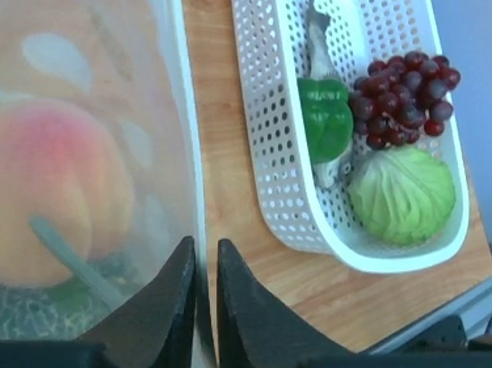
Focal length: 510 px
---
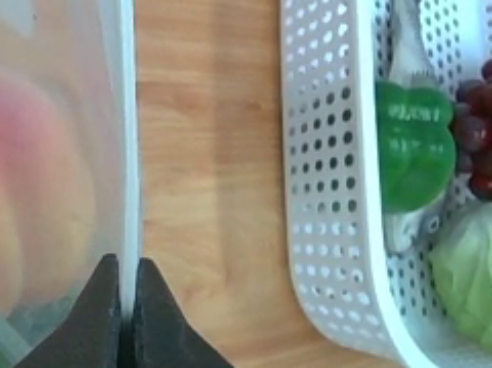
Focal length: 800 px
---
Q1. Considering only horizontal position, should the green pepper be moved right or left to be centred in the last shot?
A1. Left.

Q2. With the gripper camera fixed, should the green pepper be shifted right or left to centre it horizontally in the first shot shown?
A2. Left.

